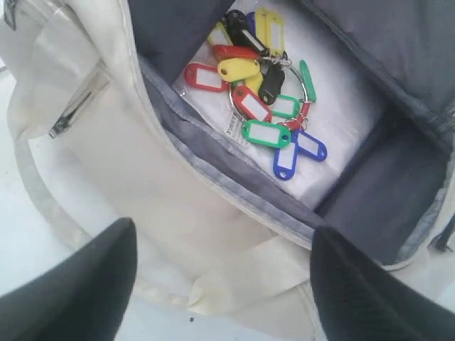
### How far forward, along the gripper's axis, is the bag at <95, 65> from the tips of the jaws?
5 inches.

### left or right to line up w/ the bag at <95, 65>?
Left.

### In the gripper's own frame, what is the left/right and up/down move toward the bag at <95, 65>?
3 inches left, 2 inches up.

